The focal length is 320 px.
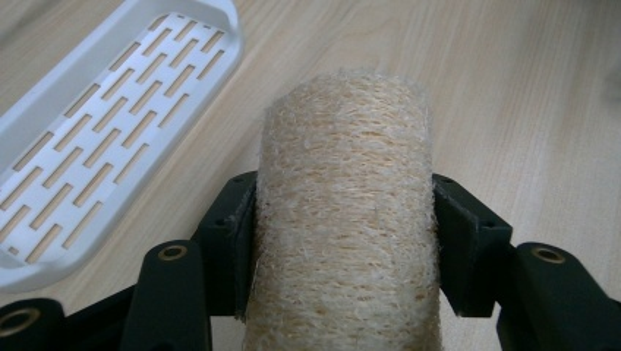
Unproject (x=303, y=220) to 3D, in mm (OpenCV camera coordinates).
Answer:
(-1, 8, 60)

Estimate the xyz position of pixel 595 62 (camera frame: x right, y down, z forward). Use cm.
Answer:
(15.4, -6.2, 17.1)

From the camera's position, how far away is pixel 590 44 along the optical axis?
0.578 feet

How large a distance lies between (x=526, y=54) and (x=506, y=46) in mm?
12

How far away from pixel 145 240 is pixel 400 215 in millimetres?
113

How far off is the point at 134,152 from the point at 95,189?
2.2 cm

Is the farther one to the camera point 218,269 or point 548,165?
point 548,165

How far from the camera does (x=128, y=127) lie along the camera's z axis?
152 millimetres

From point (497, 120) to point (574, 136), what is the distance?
0.122ft

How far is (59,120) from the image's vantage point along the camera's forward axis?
0.153m

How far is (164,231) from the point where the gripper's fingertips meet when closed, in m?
0.075

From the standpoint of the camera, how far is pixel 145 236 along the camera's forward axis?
132mm

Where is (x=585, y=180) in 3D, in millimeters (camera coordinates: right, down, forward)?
(125, 2, 144)

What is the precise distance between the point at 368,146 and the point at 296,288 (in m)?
0.030

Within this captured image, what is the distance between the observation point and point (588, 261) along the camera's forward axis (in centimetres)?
13.0

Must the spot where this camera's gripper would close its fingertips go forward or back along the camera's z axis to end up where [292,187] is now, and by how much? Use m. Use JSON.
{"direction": "back", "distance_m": 0.050}

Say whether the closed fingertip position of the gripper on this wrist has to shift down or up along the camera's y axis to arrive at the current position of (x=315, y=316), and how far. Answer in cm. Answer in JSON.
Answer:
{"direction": "down", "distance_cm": 1.7}

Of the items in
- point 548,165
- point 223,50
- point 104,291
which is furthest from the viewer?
point 223,50

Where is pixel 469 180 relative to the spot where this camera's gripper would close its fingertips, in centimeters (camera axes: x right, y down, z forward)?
(6.2, -0.5, 3.0)

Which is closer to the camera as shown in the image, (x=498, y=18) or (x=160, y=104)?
(x=160, y=104)

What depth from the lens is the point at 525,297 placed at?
0.190 feet

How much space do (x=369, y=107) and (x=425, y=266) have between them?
3.4cm

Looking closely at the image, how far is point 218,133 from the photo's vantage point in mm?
152

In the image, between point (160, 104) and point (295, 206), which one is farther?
point (160, 104)

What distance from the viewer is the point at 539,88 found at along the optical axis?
0.539 ft

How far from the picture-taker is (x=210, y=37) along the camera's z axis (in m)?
0.173

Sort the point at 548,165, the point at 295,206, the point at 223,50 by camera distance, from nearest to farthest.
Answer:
the point at 295,206, the point at 548,165, the point at 223,50
